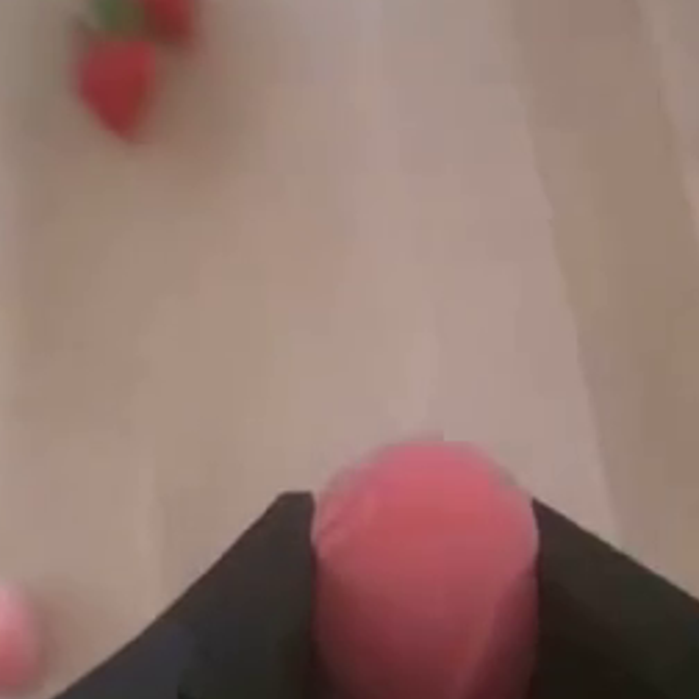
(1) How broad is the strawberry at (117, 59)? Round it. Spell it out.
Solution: Three centimetres
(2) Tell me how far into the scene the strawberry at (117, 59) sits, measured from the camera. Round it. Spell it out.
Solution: Thirty-two centimetres
